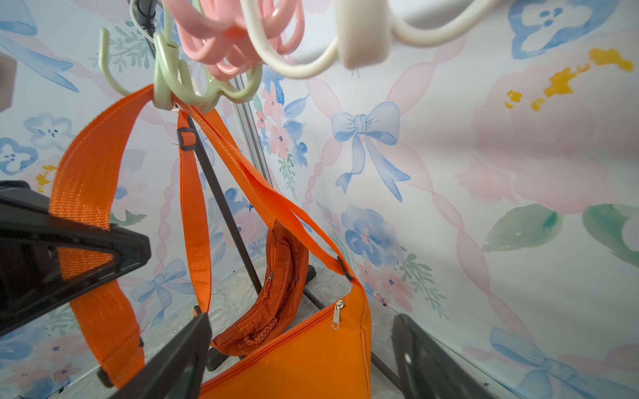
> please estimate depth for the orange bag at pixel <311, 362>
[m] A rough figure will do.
Maybe 0.28 m.
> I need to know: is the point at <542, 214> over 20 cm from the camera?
yes
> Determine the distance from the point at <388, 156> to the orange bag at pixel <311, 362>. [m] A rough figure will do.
It comes to 0.30 m.
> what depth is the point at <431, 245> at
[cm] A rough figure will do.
36 cm, roughly.
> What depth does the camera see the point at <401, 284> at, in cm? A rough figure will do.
Depth: 45 cm.
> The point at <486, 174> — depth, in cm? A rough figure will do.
The camera is 27 cm from the point at <486, 174>.
